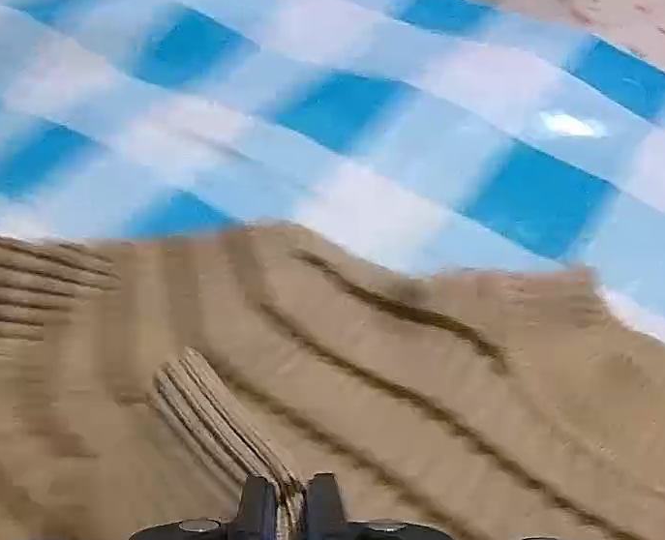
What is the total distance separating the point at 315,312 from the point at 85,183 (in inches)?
5.61

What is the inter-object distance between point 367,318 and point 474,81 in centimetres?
15.8

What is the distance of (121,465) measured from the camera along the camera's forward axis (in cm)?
20.1

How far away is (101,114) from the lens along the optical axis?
14.08 inches

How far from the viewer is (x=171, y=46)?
15.38 inches

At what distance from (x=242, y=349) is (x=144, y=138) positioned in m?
0.154

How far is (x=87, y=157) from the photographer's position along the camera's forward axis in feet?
1.089

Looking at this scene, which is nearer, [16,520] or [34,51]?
[16,520]

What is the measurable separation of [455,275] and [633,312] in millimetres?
73

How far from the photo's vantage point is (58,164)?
1.082 ft

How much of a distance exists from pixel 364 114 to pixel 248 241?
0.103m

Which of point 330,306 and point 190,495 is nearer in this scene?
point 190,495

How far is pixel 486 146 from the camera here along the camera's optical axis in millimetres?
314

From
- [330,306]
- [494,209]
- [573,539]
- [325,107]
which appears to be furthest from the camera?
[325,107]

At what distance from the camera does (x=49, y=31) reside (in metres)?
0.403

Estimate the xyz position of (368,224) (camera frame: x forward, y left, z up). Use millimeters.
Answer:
(292, -15, 19)

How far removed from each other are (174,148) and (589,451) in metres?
0.229

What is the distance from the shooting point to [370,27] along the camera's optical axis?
383 millimetres

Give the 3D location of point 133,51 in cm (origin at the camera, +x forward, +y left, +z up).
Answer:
(39.3, 11.4, 12.8)

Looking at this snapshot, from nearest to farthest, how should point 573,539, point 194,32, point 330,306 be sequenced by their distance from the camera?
point 573,539
point 330,306
point 194,32

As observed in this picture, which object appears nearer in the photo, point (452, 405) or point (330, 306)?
point (452, 405)

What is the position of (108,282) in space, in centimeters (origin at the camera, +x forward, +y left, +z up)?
(25.5, 8.2, -0.4)

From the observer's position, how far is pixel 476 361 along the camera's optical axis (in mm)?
226
